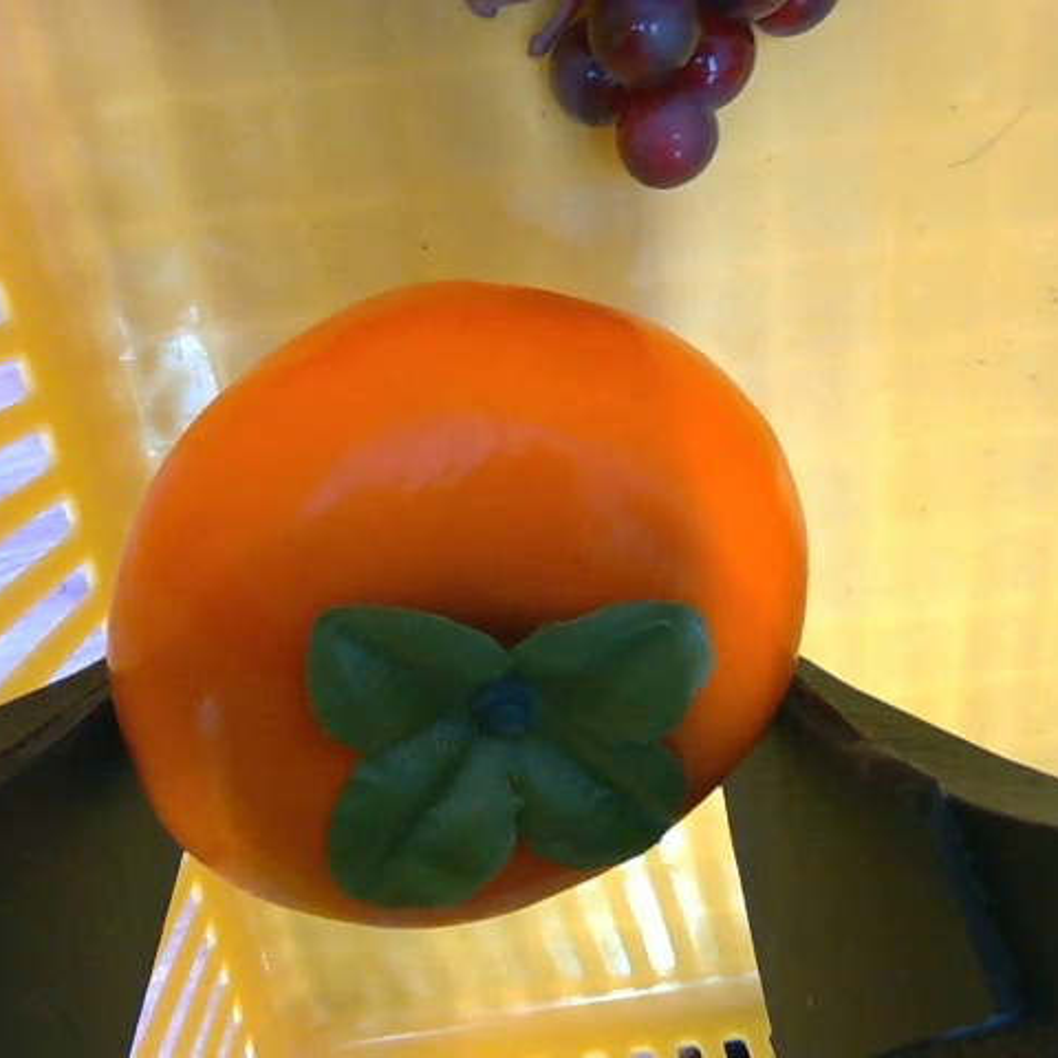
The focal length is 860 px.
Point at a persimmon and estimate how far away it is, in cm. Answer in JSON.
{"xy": [459, 605], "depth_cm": 8.6}
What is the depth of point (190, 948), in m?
0.206
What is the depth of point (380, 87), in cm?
16.1
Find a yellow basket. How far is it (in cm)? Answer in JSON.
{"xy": [73, 208], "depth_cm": 16.4}
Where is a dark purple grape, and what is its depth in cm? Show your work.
Location: (642, 38)
Opposite edges: (589, 42), (695, 42)
Apparent size = 695 - 589 = 106 px
True size ~ 1.7 cm
Depth = focal length * true size / apparent size = 860 * 1.7 / 106 = 13.8 cm
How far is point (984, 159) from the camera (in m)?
0.173
